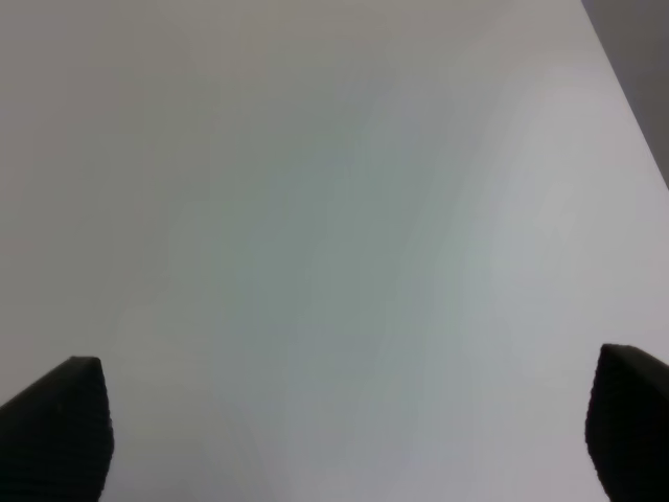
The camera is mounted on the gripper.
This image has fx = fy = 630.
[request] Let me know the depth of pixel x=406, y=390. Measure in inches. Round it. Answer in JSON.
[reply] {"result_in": 13}
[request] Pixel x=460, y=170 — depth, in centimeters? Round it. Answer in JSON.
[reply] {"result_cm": 42}
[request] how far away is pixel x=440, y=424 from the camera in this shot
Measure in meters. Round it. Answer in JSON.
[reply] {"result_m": 0.33}
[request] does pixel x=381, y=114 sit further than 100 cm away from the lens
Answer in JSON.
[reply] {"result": false}
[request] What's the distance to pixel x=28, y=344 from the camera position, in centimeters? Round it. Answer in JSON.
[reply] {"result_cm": 32}
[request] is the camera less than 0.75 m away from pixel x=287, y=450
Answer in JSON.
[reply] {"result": true}
